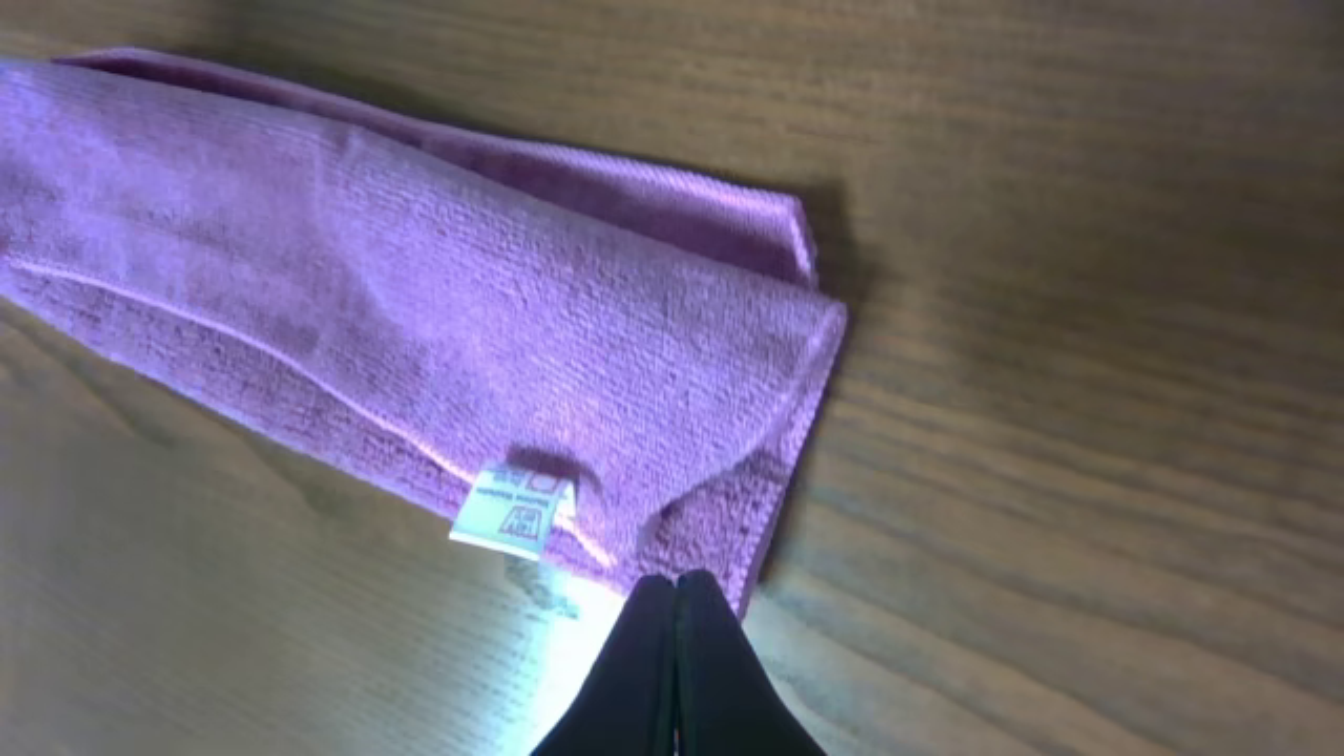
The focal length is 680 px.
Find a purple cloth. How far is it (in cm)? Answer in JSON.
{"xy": [450, 301], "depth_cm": 18.4}
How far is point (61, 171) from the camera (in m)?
0.229
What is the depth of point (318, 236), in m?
0.203
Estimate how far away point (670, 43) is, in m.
0.195
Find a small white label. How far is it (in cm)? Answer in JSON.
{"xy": [507, 515], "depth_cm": 17.4}
